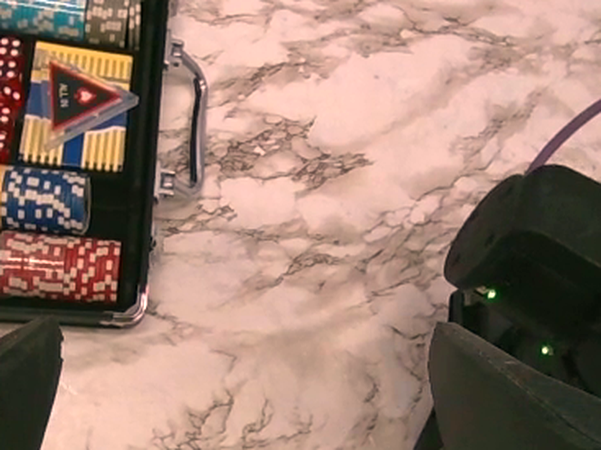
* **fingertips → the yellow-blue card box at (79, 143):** 313 mm
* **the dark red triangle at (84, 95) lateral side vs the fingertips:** Left
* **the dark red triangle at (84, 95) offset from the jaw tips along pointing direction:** 274 mm
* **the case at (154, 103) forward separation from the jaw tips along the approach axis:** 283 mm
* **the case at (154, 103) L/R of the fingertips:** Left
